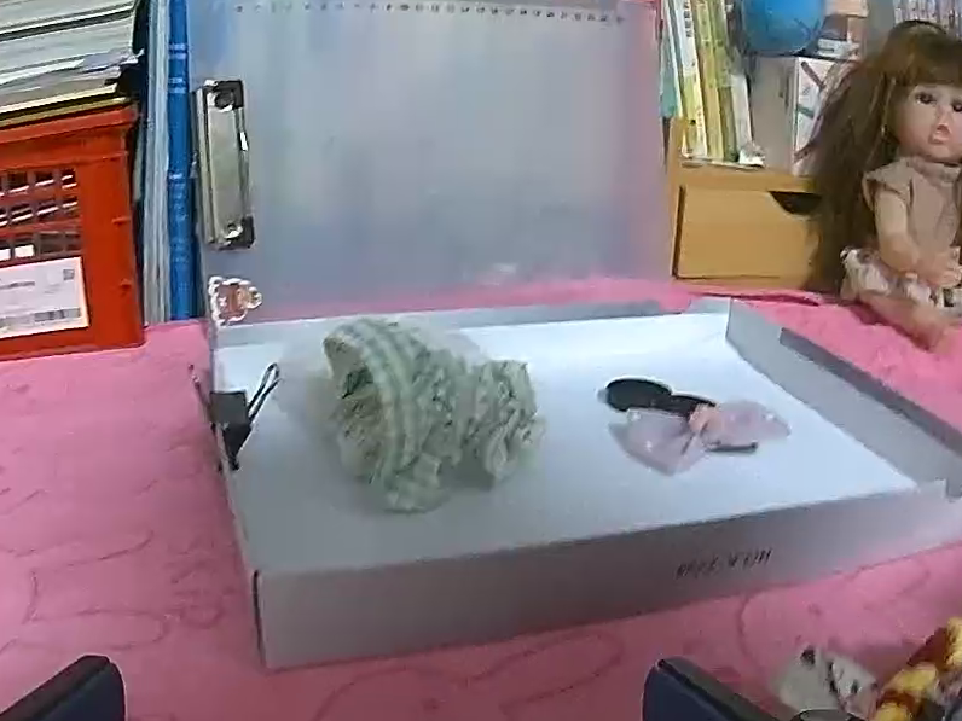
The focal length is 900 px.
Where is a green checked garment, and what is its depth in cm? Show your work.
Position in the image: (429, 420)
Edge pixels: (332, 427), (532, 386)
Size in the image = √((532 − 332)² + (427 − 386)²) = 204 px
Physical size ≈ 8.0 cm
Depth = focal length × physical size ÷ size in the image = 900 × 8.0 ÷ 204 = 35.3 cm
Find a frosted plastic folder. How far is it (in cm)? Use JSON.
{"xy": [429, 137], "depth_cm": 53.8}
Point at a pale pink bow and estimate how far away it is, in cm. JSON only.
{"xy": [713, 429], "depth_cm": 38.2}
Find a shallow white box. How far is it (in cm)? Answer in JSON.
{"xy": [635, 565], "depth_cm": 27.0}
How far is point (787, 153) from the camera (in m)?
0.632
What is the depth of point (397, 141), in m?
0.533
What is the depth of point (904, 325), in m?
0.553
